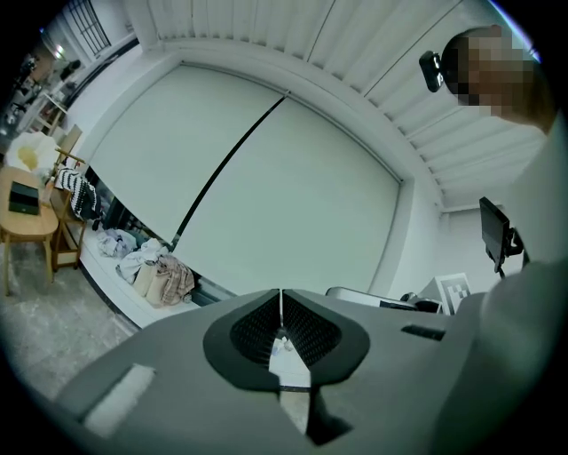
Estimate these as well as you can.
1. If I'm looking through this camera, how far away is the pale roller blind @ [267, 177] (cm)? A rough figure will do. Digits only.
104
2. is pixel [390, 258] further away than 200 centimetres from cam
No.
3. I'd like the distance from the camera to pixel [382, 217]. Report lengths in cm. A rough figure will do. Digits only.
127
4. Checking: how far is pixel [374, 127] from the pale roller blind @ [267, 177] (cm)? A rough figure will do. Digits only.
131
